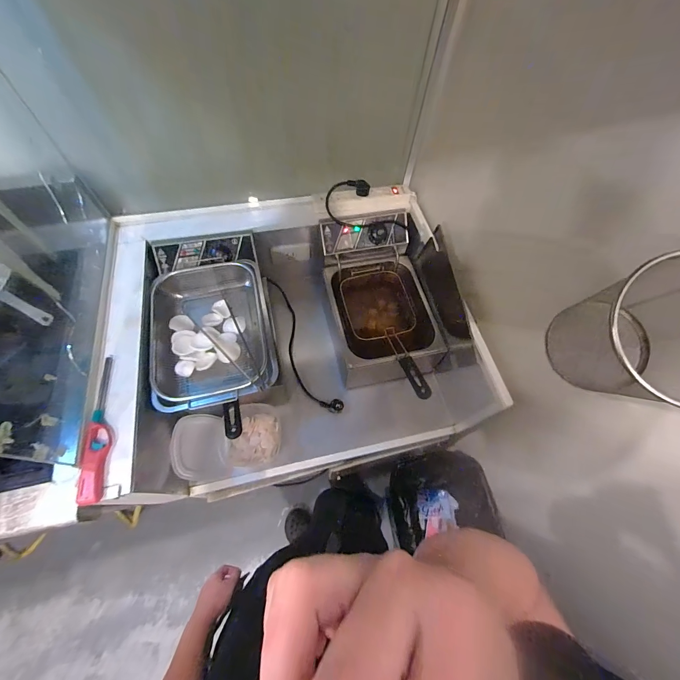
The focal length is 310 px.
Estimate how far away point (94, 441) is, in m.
0.571
